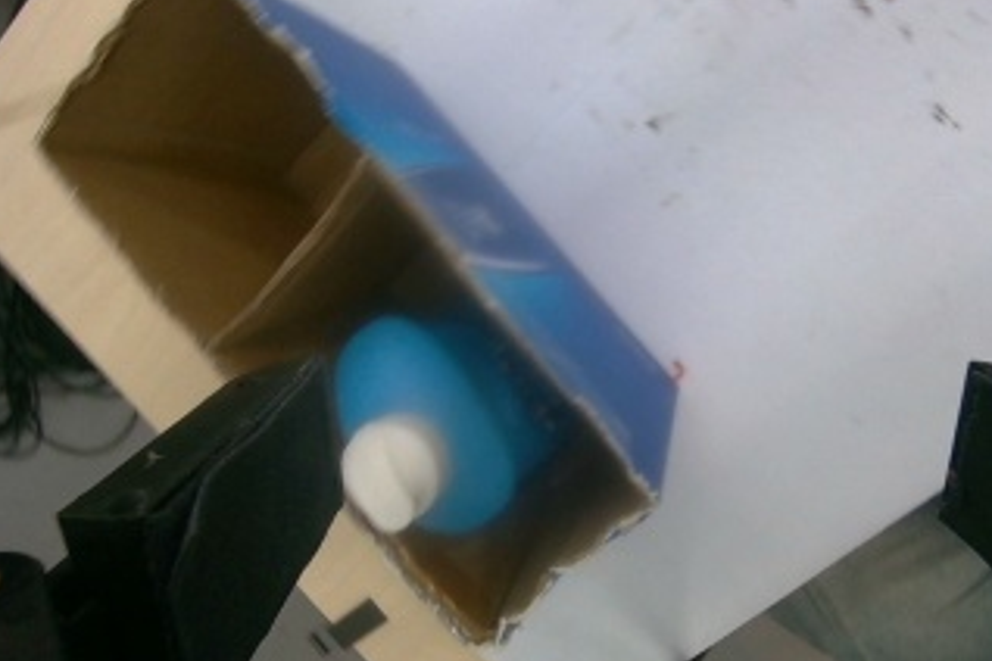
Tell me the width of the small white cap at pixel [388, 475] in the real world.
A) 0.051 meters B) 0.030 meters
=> B
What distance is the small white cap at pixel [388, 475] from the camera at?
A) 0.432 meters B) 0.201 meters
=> B
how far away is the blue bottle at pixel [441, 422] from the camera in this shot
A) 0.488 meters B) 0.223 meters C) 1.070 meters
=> B
